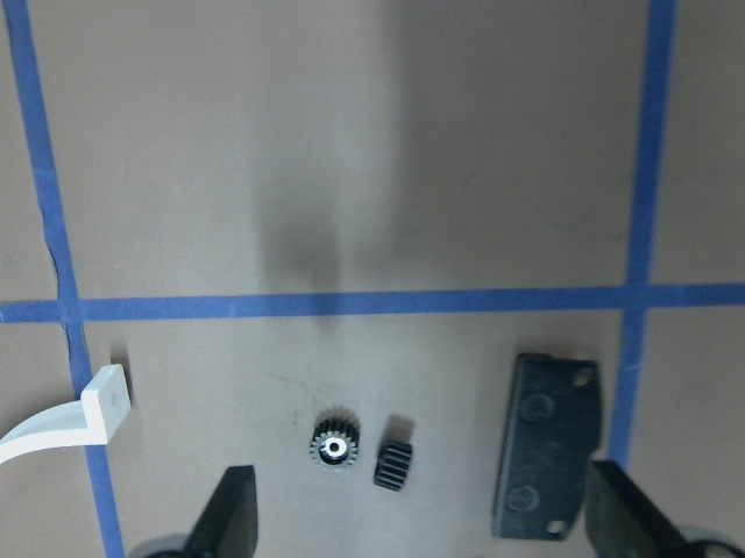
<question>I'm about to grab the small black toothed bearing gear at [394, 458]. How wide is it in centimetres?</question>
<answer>1.4</answer>
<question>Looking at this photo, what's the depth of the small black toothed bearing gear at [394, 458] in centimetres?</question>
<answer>24.0</answer>
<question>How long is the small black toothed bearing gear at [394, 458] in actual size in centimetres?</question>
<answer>2.2</answer>
